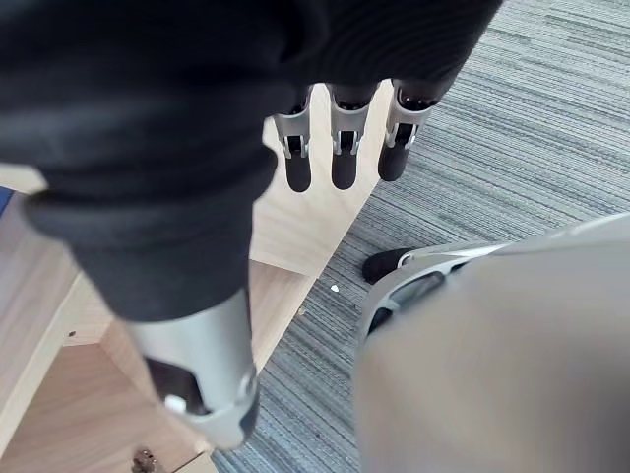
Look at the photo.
Pixel (555,23) is farther from the camera than pixel (287,103) by 522 mm.
